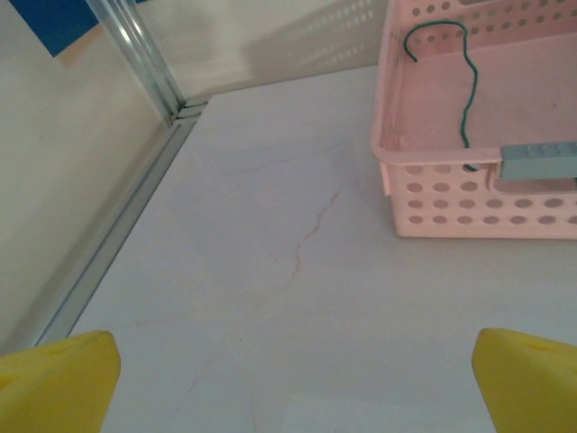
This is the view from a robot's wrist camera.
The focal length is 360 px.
Query: I'd like to know which is nearer the camera: the point at (x=202, y=81) or the point at (x=526, y=15).
Result: The point at (x=526, y=15)
Query: Could you estimate how far the point at (x=53, y=154) is from the camera?
Result: 389 millimetres
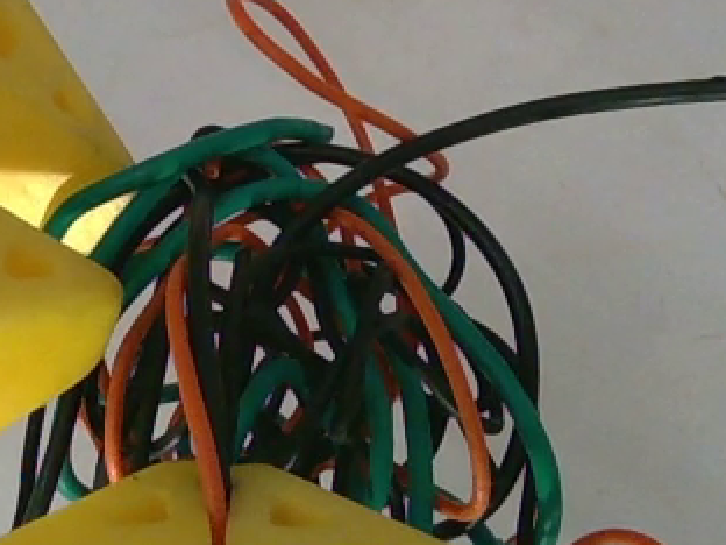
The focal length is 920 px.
Query: I'd like to know which is nearer the camera: the point at (x=706, y=513) or the point at (x=233, y=196).
Result: The point at (x=233, y=196)
Query: Could you estimate how far the point at (x=210, y=105) is from the camera?
Result: 247 millimetres
